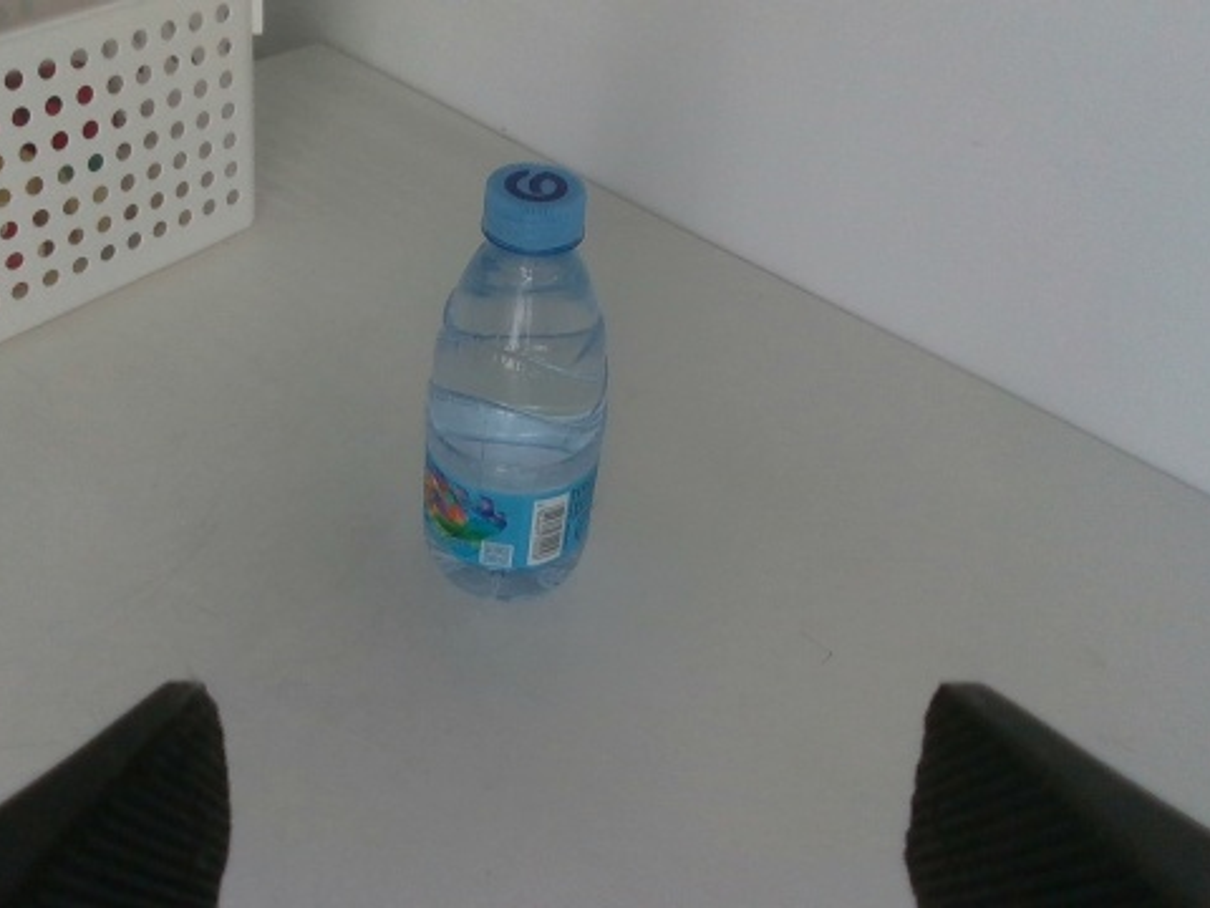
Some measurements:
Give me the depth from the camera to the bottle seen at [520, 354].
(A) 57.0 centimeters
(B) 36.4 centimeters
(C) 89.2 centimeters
(B) 36.4 centimeters
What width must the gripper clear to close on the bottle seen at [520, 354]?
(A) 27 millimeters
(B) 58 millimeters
(B) 58 millimeters
